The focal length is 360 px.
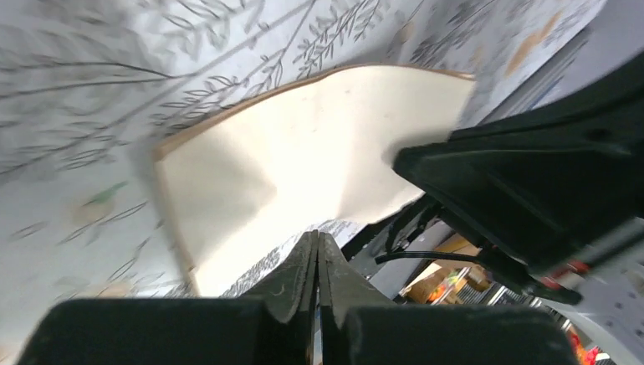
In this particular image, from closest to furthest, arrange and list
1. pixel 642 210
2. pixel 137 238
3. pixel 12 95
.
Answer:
pixel 12 95 → pixel 137 238 → pixel 642 210

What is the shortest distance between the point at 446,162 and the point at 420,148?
13 mm

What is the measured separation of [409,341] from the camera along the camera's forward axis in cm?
3.1

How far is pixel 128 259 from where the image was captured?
0.116 meters

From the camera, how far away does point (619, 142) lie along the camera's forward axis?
0.134m

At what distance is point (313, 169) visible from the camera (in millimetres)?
167

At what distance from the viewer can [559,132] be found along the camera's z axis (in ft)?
0.485

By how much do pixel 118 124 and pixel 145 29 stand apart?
0.023 metres

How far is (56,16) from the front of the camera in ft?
0.212

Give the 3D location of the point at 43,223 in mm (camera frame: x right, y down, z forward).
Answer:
(-68, 10, 87)

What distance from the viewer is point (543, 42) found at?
0.336 meters

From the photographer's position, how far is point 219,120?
0.353ft

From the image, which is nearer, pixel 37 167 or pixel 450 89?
pixel 37 167

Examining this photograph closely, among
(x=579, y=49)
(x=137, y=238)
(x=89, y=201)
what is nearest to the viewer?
(x=89, y=201)

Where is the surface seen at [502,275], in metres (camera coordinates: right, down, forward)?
(0.170, 0.088, 0.334)

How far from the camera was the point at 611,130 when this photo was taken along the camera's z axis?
138 mm

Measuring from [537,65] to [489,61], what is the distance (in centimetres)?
17.0

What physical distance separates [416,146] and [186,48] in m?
0.113

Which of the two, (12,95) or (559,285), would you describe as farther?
(559,285)

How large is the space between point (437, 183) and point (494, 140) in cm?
3.2

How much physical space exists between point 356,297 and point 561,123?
0.128m

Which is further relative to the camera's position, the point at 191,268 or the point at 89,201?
the point at 191,268

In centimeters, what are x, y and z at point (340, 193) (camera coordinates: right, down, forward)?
(1.0, 0.6, 19.2)
